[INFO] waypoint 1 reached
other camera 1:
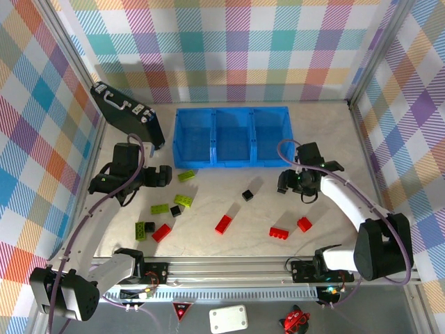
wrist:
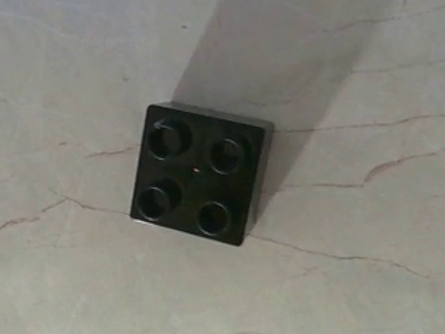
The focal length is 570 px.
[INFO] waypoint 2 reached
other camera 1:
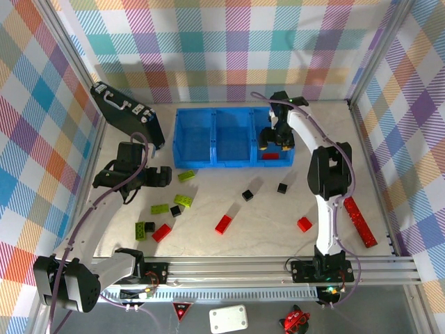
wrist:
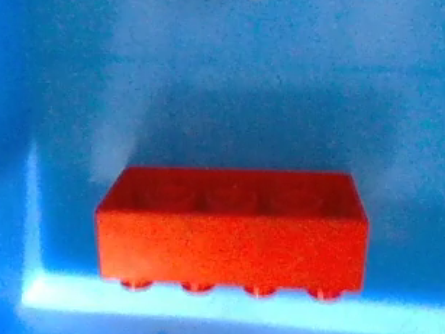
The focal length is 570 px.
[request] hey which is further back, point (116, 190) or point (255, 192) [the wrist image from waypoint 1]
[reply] point (116, 190)
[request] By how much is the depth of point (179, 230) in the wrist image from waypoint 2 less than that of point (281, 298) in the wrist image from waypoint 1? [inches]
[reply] 1.3
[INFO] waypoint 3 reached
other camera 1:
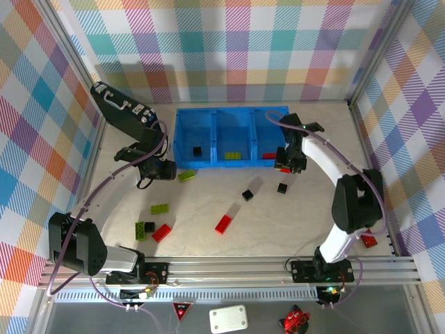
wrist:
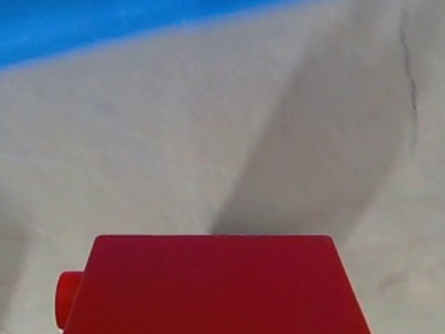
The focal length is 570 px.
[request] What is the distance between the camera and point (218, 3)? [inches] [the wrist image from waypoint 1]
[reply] 6.2
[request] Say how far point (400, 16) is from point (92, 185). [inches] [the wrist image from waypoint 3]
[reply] 4.2
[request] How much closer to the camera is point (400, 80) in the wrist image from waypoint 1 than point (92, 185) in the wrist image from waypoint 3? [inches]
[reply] 1.2
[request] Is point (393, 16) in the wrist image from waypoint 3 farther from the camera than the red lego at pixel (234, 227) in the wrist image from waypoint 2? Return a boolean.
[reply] true
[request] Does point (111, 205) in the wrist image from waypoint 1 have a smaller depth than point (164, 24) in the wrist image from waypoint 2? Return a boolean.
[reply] false
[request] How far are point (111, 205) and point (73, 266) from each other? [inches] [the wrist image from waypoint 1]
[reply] 1.0
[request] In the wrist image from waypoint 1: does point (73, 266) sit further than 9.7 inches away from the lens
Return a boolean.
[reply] false
